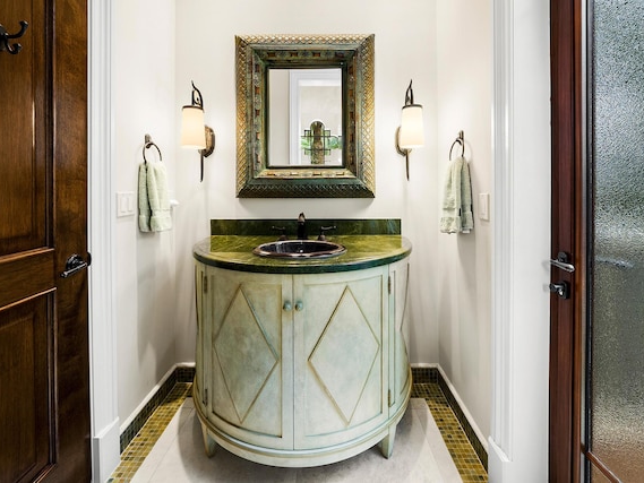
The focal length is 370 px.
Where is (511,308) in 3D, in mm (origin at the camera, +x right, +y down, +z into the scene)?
(671, 237, 1303)

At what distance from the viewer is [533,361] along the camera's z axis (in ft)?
4.31

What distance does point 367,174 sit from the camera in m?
2.17

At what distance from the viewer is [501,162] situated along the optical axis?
132cm

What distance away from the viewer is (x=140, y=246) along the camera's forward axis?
1.81 metres

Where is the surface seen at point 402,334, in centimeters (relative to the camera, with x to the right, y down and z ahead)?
(37, 43, 169)

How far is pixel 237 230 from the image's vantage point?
86.7 inches

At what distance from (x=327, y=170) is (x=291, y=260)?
0.93m

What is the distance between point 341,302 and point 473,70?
1192 millimetres

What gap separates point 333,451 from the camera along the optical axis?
143 centimetres

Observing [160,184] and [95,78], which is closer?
[95,78]

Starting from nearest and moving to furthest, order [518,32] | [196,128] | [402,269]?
1. [518,32]
2. [402,269]
3. [196,128]

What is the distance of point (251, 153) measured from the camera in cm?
216

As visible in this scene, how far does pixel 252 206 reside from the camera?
2.21 m

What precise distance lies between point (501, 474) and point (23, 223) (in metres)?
1.80

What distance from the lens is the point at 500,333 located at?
1.34m

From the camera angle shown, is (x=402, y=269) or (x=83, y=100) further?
(x=402, y=269)

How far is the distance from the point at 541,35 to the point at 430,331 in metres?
1.60

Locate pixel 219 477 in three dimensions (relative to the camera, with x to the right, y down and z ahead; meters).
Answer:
(-0.42, 0.97, 1.50)

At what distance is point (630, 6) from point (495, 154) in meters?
0.52

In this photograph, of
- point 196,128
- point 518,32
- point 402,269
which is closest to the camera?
point 518,32

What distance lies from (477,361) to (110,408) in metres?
1.57

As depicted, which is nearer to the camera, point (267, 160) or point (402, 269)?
point (402, 269)
